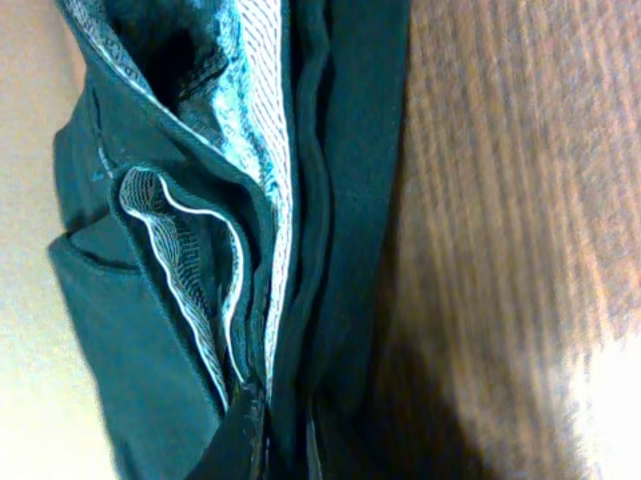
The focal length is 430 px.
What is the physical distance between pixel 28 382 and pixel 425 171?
0.888 ft

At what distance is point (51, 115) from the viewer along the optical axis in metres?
0.285

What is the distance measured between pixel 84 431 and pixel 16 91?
23.0 cm

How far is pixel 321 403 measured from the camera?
7.7cm

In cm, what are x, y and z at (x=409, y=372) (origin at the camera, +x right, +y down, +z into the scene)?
(2.3, 3.5, 11.6)

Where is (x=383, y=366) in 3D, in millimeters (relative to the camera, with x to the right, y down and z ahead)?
(17, 34, 118)

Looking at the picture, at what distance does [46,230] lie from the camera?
27.3 centimetres

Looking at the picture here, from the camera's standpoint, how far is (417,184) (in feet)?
0.395

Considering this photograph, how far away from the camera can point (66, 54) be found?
29.7cm

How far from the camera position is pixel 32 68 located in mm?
282

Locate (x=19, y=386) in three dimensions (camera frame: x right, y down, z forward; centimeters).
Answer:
(-18.4, 8.9, 25.1)

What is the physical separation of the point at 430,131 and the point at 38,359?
0.272 metres

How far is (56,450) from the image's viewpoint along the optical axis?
26.0 cm

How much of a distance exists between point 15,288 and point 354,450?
27.5cm

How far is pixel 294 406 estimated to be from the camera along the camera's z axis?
0.282 ft

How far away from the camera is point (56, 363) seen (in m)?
0.266
